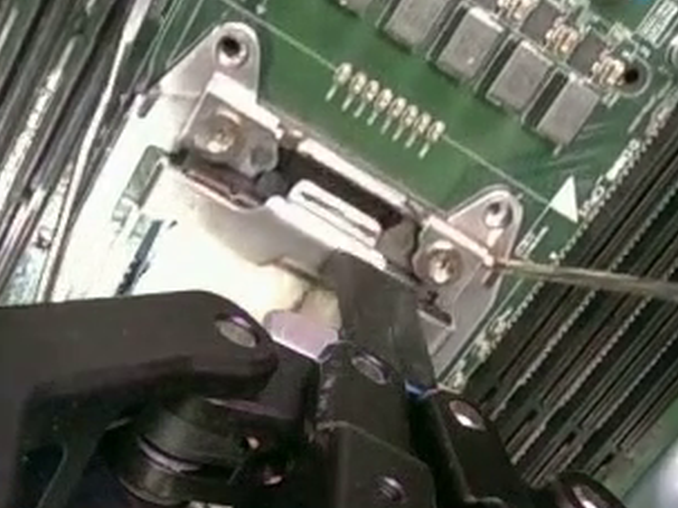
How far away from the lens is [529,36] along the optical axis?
0.519 feet

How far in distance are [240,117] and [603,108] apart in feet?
0.21

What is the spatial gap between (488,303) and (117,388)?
9.8cm

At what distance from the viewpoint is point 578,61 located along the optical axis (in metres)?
0.16

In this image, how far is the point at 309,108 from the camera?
16.1cm

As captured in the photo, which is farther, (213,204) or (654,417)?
(654,417)

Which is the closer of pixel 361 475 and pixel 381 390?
pixel 361 475

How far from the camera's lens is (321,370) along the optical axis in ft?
0.40

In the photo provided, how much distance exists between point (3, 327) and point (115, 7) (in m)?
0.08

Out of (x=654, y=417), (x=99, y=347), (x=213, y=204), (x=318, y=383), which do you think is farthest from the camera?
(x=654, y=417)

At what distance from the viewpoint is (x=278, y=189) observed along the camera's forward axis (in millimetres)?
160

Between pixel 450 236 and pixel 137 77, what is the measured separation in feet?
0.20

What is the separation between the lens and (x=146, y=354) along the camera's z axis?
0.321 feet

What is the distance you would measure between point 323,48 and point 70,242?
0.190 feet

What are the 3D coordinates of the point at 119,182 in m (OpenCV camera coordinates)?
(-0.040, -0.013, 0.161)

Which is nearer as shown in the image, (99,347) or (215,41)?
(99,347)

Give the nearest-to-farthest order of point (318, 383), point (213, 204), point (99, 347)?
1. point (99, 347)
2. point (318, 383)
3. point (213, 204)

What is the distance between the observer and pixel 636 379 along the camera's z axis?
182mm

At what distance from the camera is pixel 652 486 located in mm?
190

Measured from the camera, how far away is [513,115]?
0.538ft

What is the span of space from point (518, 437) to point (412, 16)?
88 millimetres

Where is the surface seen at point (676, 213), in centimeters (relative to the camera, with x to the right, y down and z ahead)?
(6.3, -0.7, 16.9)

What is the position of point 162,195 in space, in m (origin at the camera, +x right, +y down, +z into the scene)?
(-0.031, -0.010, 0.157)
